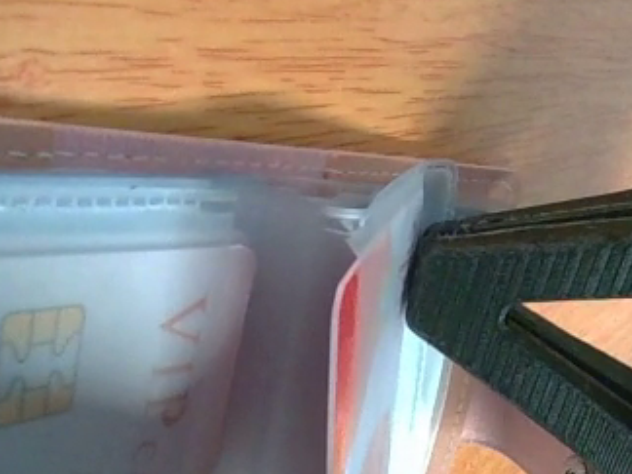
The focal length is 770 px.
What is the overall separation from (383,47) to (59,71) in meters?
0.052

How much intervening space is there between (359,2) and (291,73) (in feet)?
0.050

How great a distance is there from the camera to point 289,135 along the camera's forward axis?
0.342 ft

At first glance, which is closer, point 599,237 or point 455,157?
point 599,237

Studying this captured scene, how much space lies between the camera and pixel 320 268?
0.317ft

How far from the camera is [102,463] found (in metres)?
0.079

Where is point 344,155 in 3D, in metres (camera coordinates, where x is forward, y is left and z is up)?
(0.113, -0.004, 0.012)

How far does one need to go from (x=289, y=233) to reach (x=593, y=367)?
0.218ft

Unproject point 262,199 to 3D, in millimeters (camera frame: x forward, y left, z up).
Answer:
(94, 6, 4)

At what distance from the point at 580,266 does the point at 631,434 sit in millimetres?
28

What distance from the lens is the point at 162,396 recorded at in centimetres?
8.3

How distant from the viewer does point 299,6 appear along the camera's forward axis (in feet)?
0.324

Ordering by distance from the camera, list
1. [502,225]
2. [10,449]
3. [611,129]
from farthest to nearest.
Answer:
[611,129], [502,225], [10,449]

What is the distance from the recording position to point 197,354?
0.281 feet

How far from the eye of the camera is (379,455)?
11.8cm

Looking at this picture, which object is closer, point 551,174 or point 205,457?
point 205,457

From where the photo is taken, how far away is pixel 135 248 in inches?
2.95

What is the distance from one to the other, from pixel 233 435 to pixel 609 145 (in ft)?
0.435

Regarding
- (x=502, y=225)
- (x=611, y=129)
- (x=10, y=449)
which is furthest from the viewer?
(x=611, y=129)

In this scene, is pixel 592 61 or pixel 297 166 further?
pixel 592 61

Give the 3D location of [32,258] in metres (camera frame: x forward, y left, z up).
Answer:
(0.066, 0.024, -0.002)

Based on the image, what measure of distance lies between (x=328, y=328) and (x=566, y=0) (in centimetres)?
9.1

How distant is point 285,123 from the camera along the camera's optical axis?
10.3 cm
